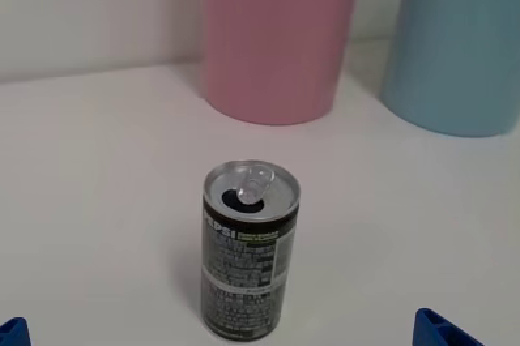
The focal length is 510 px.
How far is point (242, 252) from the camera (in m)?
0.270
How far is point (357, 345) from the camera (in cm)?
31.6
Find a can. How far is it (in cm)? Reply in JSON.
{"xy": [251, 255], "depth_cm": 27.0}
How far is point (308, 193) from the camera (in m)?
0.439
